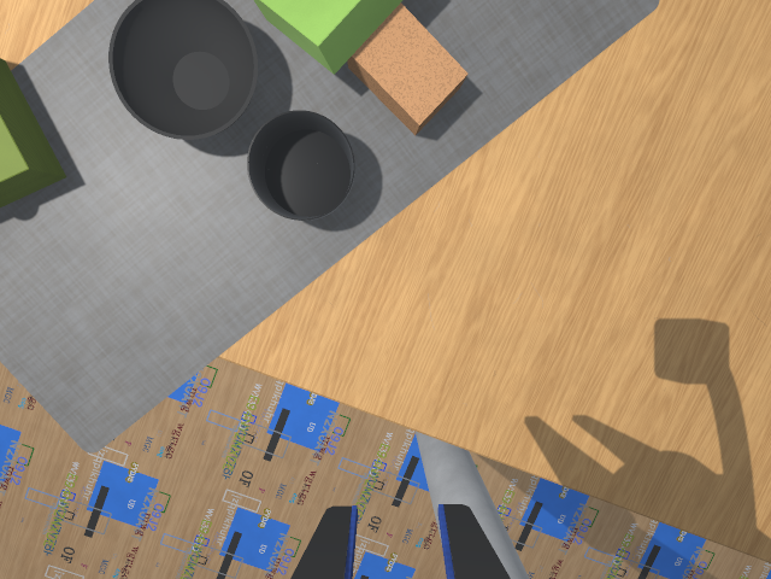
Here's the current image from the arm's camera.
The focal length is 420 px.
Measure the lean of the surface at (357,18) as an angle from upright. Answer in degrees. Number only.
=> 24
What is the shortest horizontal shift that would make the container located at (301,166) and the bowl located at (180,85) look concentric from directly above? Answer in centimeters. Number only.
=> 9.8
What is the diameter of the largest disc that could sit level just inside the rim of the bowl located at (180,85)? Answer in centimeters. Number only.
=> 8.9
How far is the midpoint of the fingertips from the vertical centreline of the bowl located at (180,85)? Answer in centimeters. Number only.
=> 23.0
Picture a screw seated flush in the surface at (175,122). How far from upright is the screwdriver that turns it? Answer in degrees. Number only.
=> 47
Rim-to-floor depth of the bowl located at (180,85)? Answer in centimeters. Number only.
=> 2.8
